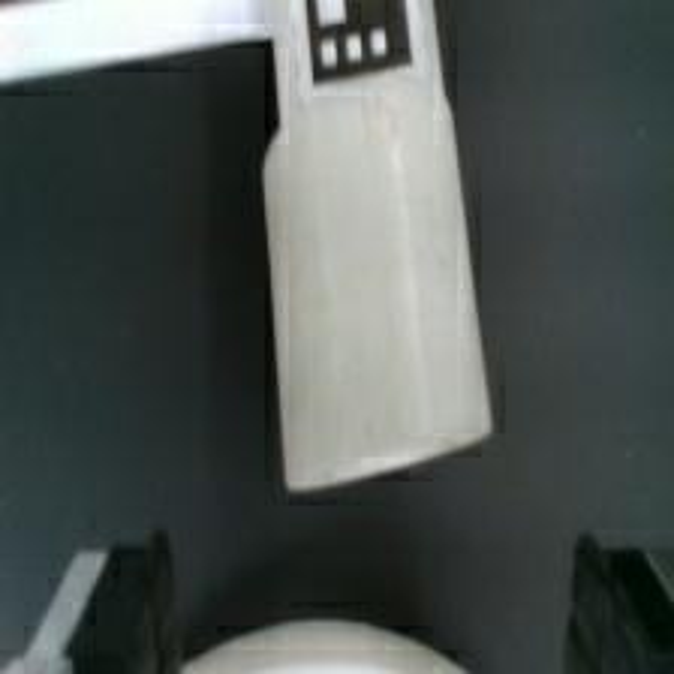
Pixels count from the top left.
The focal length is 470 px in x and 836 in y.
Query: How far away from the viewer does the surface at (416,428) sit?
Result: 81 mm
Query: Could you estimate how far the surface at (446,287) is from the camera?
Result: 86 mm
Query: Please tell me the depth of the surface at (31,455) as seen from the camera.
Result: 118 mm
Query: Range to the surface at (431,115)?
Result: 90 mm
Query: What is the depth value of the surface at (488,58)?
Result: 131 mm
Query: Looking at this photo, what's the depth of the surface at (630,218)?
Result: 133 mm
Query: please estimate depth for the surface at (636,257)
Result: 133 mm
